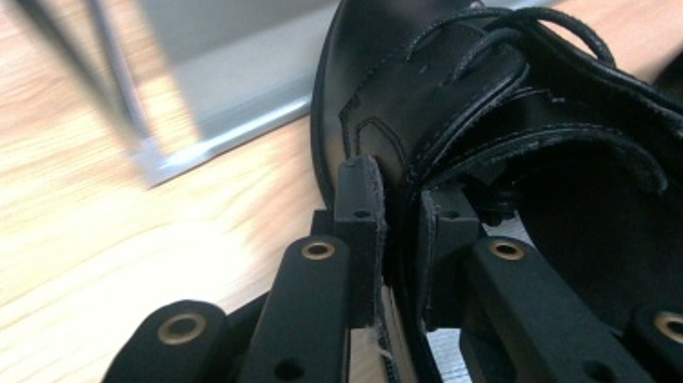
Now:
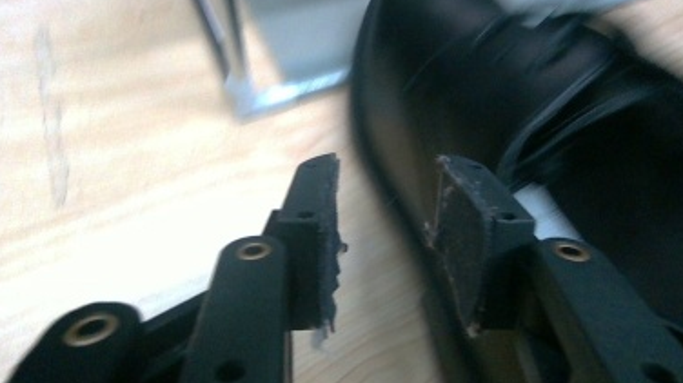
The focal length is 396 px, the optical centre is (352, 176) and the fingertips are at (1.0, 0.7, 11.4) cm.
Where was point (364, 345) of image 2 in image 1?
out of view
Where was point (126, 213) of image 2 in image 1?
[28, 310]
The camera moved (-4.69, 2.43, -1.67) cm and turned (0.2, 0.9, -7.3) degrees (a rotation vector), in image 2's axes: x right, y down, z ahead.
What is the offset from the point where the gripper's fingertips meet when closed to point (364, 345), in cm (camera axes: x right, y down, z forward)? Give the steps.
In image 1: out of view, so can't triangulate
Depth ≈ 16.7 cm
Right of the camera = (x − centre x) × depth ÷ focal length = (364 − 352) × 16.7 ÷ 396 = 0.5 cm
Down from the camera = (y − centre y) × depth ÷ focal length = (345 − 176) × 16.7 ÷ 396 = 7.1 cm
Offset = (right, down, depth) − fingertips = (0.5, 7.1, 16.7) − (1.0, 0.7, 11.4) = (-0.5, 6.4, 5.3) cm
Between the fingers? no
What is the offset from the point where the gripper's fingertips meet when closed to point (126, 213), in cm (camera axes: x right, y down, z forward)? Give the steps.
In image 1: (28, 310)
Lens distortion: small
Without the rotation = (28, 310) rotated by (-0.2, -0.9, 7.3) degrees = (2, 270)
Disparity in x = 2 − 126 = -124 px
Pixels from centre = 2 − 352 = -350 px
Depth = (focal length × move right − pixels from centre × move ahead) ÷ disparity = (396 × (-4.69) − (-350) × (-1.67)) ÷ (-124) = (-1857.24 − 584.5) ÷ (-124) = -2441.74 ÷ (-124) = 19.7 cm
Right of the camera ≈ -11.4 cm
Down from the camera ≈ 1.9 cm
Offset = (right, down, depth) − fingertips = (-11.4, 1.9, 19.7) − (1.0, 0.7, 11.4) = (-12.4, 1.2, 8.3) cm
Between the fingers? no
